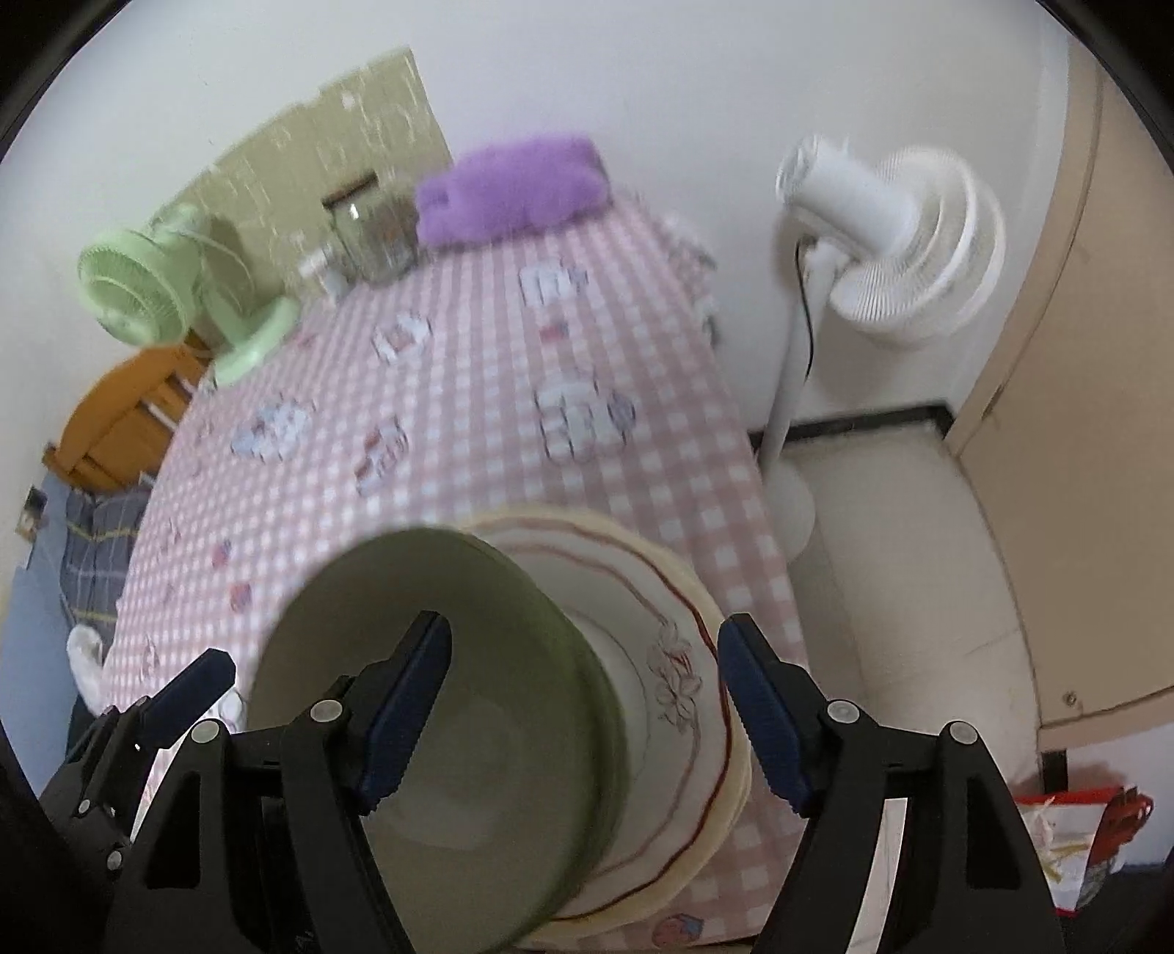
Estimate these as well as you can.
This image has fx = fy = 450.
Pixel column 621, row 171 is two centimetres above the tabletop.
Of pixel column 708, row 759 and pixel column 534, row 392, pixel column 534, row 392 is lower.
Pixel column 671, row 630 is five centimetres above the tabletop.
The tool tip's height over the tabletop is nine centimetres.
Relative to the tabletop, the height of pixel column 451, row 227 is four centimetres.
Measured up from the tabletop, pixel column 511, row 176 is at seven centimetres.
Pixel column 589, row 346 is zero centimetres above the tabletop.
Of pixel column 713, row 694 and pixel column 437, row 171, pixel column 437, row 171 is higher.
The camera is twenty-two centimetres above the tabletop.
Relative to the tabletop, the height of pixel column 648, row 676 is four centimetres.
